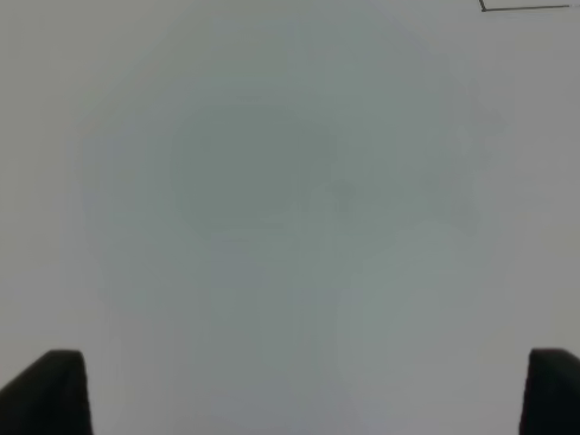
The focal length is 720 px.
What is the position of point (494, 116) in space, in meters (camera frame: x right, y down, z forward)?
(0.132, -0.065, 0.465)

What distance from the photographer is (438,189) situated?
0.431 m

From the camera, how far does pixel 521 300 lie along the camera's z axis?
39.1 centimetres

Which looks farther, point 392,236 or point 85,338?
point 392,236

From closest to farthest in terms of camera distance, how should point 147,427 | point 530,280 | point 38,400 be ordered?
point 38,400
point 147,427
point 530,280

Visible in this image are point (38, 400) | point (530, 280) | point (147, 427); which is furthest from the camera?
point (530, 280)

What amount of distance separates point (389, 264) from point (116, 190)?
16.3cm

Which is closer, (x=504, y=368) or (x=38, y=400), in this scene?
(x=38, y=400)

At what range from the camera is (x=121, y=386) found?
353 mm

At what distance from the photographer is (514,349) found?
375mm

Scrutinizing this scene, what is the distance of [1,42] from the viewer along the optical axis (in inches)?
18.90

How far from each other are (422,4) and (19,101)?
0.288 meters

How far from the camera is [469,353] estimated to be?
37.2 cm

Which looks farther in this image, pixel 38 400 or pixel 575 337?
pixel 575 337

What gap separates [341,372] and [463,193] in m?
0.137

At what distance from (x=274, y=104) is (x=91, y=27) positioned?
141 millimetres

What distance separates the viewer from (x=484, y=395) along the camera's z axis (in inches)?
14.21

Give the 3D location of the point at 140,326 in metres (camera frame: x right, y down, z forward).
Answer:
(-0.076, 0.056, 0.371)

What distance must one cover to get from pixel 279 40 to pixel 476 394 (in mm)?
269

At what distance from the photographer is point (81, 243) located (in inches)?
15.63

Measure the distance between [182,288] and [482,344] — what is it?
0.524ft

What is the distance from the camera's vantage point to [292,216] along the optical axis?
0.415 meters

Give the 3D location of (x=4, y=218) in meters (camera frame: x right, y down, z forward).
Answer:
(-0.159, 0.001, 0.403)
